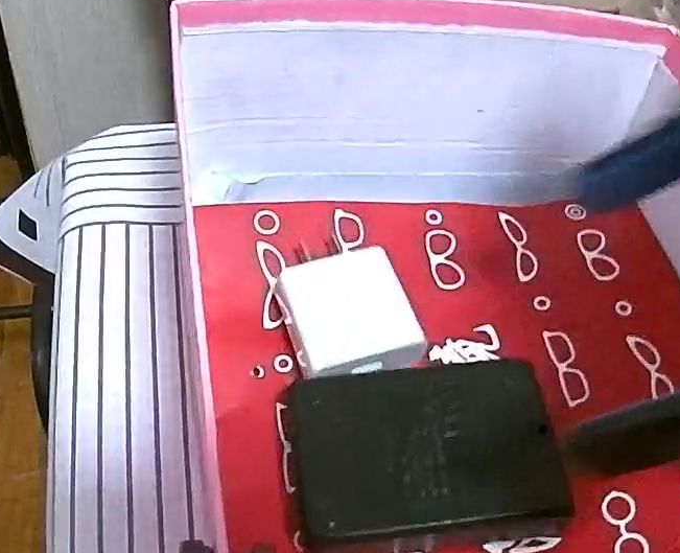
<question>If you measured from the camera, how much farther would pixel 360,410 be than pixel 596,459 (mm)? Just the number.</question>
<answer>83</answer>
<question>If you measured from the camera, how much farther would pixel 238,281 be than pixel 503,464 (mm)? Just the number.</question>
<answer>48</answer>
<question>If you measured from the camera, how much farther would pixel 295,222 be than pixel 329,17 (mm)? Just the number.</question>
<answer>44</answer>
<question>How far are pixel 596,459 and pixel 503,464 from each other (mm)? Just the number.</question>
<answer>75</answer>
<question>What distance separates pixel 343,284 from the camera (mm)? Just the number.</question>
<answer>285</answer>
